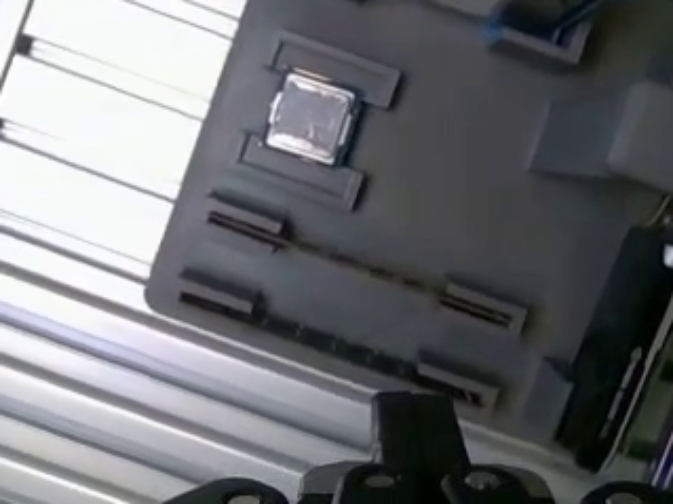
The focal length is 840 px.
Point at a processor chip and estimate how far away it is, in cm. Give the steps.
Position in the image: (313, 112)
Endpoints: (270, 105), (349, 130)
Size in pixels = √((349 - 270)² + (130 - 105)²) = 83 px
True size ≈ 3.5 cm
Distance from the camera = focal length · true size / size in pixels = 840 · 3.5 / 83 = 35.4 cm
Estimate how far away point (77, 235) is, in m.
0.376
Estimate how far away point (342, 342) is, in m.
0.370
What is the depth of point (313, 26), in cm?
36.8
